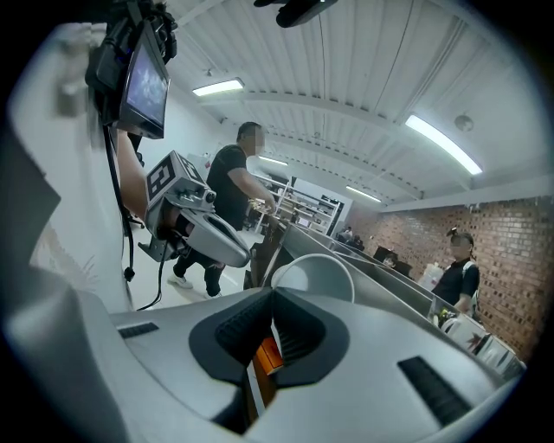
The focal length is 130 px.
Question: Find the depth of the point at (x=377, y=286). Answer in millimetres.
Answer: The depth is 136 mm.

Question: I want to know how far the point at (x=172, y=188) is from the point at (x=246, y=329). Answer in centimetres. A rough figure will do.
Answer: approx 20 cm

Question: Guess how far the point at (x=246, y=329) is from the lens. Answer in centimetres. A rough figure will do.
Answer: Roughly 7 cm.

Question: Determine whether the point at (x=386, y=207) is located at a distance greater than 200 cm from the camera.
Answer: Yes.

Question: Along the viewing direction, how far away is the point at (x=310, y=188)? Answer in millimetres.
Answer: The camera is 4003 mm from the point at (x=310, y=188).

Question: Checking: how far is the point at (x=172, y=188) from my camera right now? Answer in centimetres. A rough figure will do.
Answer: Close to 16 cm.

